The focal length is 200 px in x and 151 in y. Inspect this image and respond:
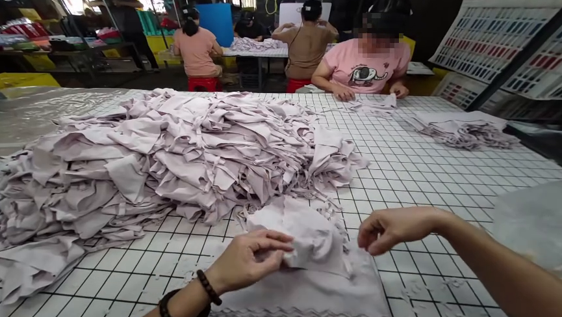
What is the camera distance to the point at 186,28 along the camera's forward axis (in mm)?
1682

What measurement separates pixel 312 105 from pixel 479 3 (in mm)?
1098

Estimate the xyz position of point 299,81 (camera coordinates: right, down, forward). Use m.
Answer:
(0.179, -1.047, 1.997)

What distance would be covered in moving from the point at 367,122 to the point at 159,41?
4.16 m

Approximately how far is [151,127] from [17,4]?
8798mm

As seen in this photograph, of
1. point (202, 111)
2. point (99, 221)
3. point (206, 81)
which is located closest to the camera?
point (99, 221)

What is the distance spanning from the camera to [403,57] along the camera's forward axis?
1.07m

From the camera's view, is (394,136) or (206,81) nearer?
(394,136)

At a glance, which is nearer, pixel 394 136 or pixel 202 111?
pixel 202 111

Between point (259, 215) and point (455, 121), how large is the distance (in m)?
0.88

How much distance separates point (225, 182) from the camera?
46.3 centimetres

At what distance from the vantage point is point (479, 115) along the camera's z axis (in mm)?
873

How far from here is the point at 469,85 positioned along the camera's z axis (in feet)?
3.84

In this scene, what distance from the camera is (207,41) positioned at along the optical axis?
1.74 meters

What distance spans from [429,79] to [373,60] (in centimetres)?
75.5

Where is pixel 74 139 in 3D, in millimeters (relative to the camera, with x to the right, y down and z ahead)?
(-469, -58, 416)

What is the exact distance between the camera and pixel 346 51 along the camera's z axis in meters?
1.06

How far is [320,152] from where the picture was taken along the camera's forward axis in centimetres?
58.0

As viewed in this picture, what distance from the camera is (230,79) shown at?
2771mm

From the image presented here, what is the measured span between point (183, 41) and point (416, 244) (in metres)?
2.39

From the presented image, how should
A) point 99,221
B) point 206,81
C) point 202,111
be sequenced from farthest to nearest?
point 206,81
point 202,111
point 99,221

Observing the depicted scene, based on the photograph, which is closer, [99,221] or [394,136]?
[99,221]

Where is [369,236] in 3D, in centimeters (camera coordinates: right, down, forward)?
(15.3, 17.9, 39.9)
